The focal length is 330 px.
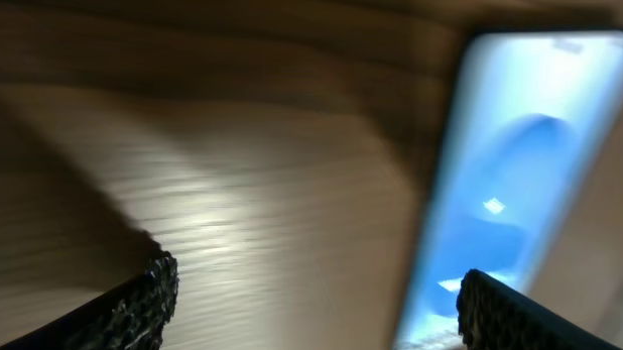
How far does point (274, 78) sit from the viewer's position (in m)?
0.080

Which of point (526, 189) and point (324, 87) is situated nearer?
point (324, 87)

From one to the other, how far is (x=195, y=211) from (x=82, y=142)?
0.101 ft

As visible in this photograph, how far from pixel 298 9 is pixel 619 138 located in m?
0.164

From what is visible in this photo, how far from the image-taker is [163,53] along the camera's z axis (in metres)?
0.070

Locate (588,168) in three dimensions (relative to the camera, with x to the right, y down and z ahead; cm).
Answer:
(13.0, -0.3, 15.0)

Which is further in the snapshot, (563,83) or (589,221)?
(589,221)

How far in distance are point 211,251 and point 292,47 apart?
0.062m

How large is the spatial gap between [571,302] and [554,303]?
21 millimetres

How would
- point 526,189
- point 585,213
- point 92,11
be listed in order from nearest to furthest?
point 92,11, point 526,189, point 585,213

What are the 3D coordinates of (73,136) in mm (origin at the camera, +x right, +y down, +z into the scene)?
(-52, -8, 71)

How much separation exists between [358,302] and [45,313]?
104 millimetres

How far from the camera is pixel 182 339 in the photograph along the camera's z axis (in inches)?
4.35

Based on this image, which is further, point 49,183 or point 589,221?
point 589,221

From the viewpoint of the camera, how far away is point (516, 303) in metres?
0.075

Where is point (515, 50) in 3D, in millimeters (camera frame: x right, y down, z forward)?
(58, -35, 92)

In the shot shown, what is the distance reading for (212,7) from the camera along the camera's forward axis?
0.226ft

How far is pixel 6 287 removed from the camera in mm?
82

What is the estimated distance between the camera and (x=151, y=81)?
7.1cm

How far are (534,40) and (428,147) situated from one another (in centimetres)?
4.2

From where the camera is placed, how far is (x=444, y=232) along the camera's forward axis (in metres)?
0.125

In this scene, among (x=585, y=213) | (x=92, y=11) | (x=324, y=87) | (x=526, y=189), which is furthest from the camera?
(x=585, y=213)

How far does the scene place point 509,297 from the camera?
7.8 cm
